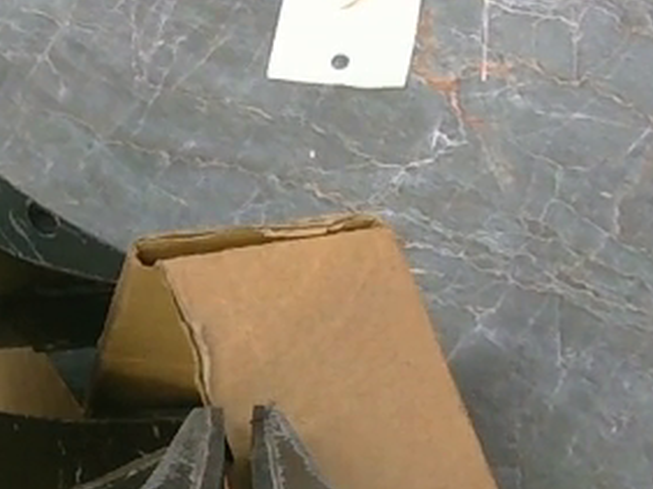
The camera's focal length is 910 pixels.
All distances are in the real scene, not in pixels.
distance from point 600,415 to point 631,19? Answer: 4.9 inches
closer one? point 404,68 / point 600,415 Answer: point 600,415
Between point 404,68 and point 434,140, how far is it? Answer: 1.1 inches
